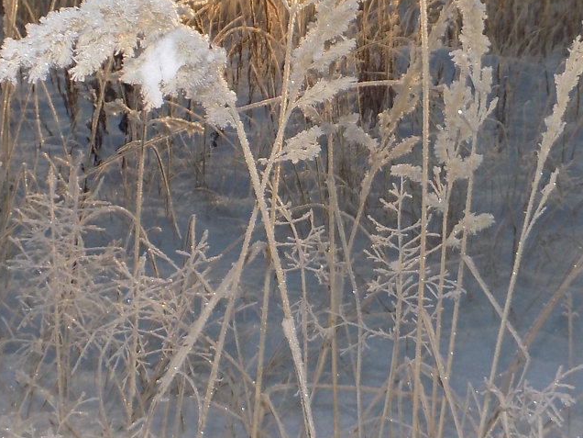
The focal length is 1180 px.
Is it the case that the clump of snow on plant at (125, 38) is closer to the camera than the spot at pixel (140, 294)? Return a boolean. True
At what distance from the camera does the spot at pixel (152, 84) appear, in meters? 0.609 m.
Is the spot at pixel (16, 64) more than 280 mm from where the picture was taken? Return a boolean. True
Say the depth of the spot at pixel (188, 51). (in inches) 24.5 in.
